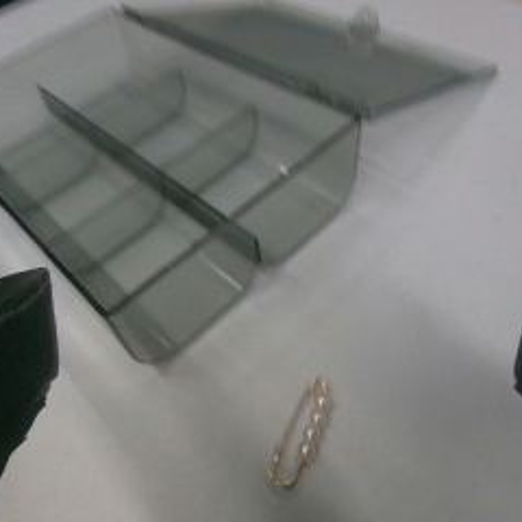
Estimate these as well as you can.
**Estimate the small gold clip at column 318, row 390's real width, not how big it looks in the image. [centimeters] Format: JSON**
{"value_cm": 1.1}

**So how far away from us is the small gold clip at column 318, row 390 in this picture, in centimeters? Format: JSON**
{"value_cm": 16.5}

